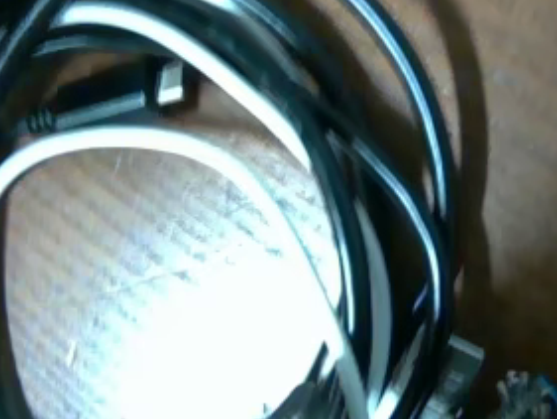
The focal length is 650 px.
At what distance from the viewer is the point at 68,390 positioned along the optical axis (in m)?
0.141

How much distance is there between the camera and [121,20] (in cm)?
11.8

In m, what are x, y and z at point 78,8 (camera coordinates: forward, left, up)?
(0.120, 0.034, 0.035)

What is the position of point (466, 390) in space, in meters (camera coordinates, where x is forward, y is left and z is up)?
(0.104, -0.032, -0.030)

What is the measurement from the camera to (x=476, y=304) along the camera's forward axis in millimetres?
107

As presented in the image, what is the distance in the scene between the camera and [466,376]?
10.3cm

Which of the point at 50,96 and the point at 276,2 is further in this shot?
the point at 50,96

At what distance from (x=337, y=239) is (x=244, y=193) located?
26 millimetres

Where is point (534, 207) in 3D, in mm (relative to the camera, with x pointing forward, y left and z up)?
(102, -43, 0)

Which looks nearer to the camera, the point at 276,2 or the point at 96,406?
the point at 276,2

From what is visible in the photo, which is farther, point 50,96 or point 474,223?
point 50,96

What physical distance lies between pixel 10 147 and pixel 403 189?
0.270 feet

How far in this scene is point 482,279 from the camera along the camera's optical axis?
4.18 inches

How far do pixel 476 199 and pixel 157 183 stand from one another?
2.40 inches

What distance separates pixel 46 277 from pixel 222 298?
3.9cm

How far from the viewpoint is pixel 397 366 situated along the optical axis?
10.6 cm

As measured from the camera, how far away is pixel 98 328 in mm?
137

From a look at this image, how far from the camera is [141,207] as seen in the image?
0.131 meters

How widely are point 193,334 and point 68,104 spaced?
0.166 feet

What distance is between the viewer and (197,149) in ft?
0.397

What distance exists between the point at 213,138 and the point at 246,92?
0.018 meters
